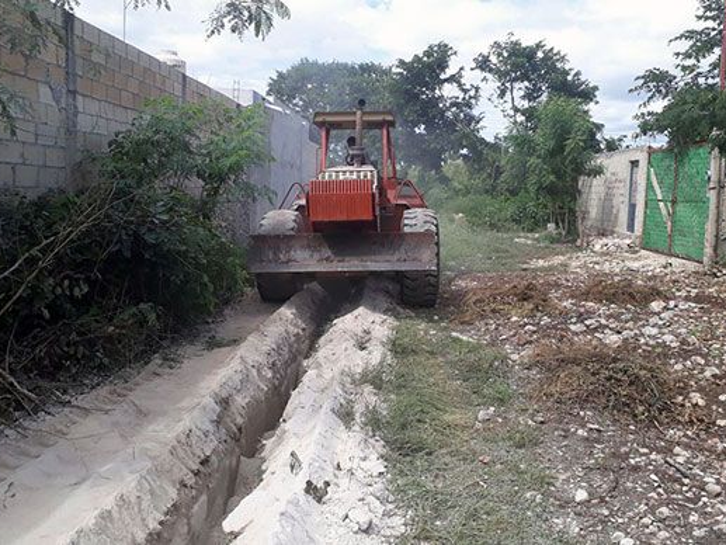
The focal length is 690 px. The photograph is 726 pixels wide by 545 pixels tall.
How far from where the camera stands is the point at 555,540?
3042mm

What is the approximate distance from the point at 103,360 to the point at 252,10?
11.0 ft

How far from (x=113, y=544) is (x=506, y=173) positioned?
67.2ft

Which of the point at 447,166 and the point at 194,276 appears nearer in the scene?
the point at 194,276

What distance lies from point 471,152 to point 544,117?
646 inches

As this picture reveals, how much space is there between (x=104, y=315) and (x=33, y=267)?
75 cm

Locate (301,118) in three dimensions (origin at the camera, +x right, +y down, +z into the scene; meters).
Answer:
(-1.51, -3.77, 16.85)

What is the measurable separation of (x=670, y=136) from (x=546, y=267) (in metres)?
2.85

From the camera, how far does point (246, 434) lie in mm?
4739

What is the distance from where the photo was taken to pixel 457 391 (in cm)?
502

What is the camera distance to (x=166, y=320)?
247 inches

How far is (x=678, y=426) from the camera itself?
4.26 m

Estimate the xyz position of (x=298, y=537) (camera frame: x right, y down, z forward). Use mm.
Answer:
(-273, 1122, 2918)

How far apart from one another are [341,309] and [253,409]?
3.80 meters

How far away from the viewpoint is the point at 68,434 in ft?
13.4

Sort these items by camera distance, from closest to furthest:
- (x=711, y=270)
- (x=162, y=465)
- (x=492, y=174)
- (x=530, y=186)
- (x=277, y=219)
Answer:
(x=162, y=465) < (x=277, y=219) < (x=711, y=270) < (x=530, y=186) < (x=492, y=174)

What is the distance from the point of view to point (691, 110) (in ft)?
31.2

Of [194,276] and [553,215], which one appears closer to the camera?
[194,276]

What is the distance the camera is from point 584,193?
1750cm

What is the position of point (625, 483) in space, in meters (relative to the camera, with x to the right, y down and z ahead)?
(1.39, 1.12, 3.60)

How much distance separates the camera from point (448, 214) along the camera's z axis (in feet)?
88.5

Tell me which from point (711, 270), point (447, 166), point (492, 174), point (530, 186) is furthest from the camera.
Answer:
point (447, 166)

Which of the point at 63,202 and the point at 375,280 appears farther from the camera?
the point at 375,280
